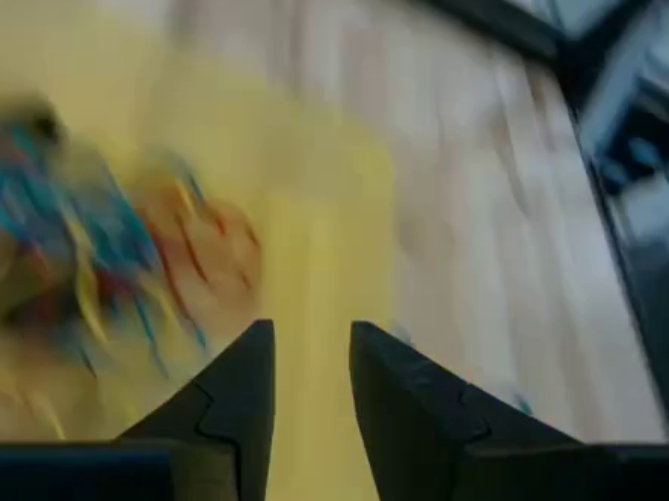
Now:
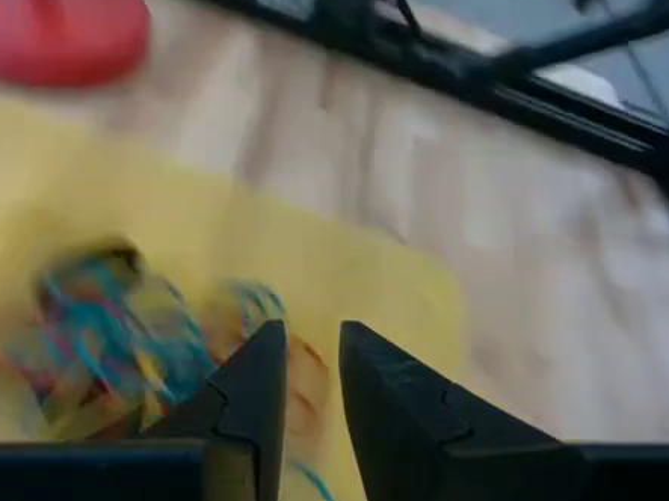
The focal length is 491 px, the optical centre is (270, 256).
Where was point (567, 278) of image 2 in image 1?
[479, 165]
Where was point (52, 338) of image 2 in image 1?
out of view
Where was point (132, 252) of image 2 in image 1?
[49, 113]
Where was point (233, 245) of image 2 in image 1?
[162, 113]
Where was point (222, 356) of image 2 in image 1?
[156, 224]
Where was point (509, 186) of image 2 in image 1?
[434, 75]
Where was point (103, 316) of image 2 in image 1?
[24, 174]
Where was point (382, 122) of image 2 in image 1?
out of view
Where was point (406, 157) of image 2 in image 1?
[338, 37]
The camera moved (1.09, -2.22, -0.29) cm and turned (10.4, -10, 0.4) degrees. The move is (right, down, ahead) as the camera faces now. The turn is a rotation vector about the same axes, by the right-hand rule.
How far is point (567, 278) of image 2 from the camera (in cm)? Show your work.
Same point in image 1: (479, 165)
Lens distortion: small
Corrected for the turn = (479, 165) rotated by (-10.4, 10, -0.4) degrees = (584, 249)
Disparity in y = 249 - 278 = -29 px
Pixels from centre = 249 - 256 = -7 px
Depth = (focal length * move down - pixels from centre * move ahead) / disparity = (491 * (-2.22) - (-7) * (-0.29)) / (-29) = (-1090.02 - 2.03) / (-29) = -1092.05 / (-29) = 37.7 cm
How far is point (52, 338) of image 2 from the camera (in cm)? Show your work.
Same point in image 1: out of view, so can't triangulate
Estimated depth: about 20.8 cm
